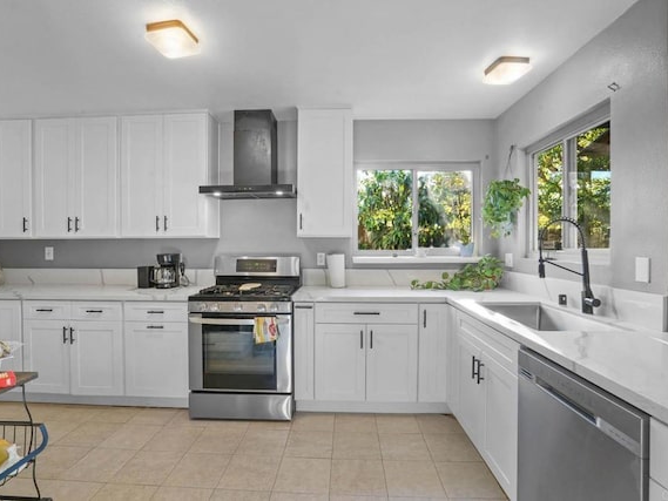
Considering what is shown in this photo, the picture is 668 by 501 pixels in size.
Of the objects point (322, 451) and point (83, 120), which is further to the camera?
point (83, 120)

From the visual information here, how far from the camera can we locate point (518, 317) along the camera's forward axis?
251cm

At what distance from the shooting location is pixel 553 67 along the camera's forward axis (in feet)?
8.08

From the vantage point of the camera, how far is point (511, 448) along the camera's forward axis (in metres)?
1.75

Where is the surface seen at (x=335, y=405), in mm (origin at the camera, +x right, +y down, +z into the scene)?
(8, 1161, 2899)

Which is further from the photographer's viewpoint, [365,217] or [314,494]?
[365,217]

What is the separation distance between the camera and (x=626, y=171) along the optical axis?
190 centimetres

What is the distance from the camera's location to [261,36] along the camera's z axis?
213 centimetres

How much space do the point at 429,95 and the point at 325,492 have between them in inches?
107

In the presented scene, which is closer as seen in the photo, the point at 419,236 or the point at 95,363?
the point at 95,363

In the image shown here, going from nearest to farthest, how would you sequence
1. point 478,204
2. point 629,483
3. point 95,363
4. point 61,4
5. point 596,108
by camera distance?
1. point 629,483
2. point 61,4
3. point 596,108
4. point 95,363
5. point 478,204

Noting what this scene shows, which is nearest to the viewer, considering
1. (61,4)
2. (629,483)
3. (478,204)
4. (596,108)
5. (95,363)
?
(629,483)

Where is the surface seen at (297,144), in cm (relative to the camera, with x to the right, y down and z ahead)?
(-31, -91, 332)

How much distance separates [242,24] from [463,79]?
1518 mm

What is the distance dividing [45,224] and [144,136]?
118 centimetres

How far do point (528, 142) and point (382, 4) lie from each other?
166 centimetres

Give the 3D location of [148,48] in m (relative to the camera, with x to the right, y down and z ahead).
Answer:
(-1.07, -1.17, 2.23)

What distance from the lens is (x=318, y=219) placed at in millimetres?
3230

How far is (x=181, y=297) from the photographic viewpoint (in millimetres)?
2909

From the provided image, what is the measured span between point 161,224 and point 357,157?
181 centimetres

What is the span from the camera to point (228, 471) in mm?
2163

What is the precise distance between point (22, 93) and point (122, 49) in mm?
1242

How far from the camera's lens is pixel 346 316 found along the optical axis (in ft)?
9.37
